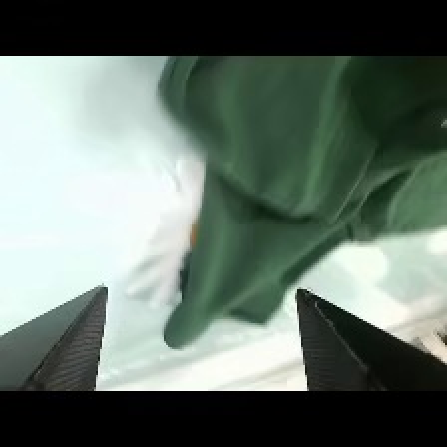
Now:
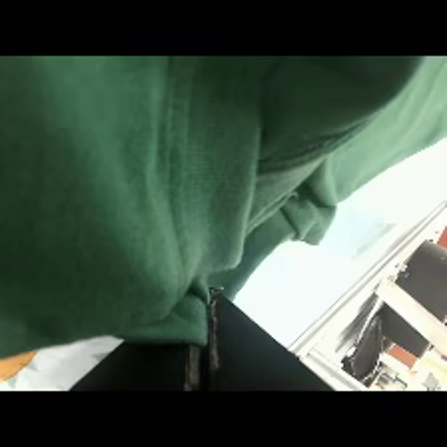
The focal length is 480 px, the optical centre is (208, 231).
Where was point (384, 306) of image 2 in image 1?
[420, 349]
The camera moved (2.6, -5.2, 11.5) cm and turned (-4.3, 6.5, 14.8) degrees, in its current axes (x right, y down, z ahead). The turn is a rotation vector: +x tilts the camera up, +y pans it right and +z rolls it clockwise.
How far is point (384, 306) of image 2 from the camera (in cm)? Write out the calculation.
Same point in image 1: (420, 349)
Lens distortion: small
Corrected for the turn = (420, 349) rotated by (4.3, -6.5, -14.8) degrees = (373, 260)
Shift in y = 260 - 306 = -46 px
Pixels from centre = 260 - 231 = 29 px
Depth = (focal length · move down - pixels from centre · move ahead) / shift = (480 · (-5.2) - 29 · 11.5) / (-46) = (-2496 - 333.5) / (-46) = -2829.5 / (-46) = 61.5 cm
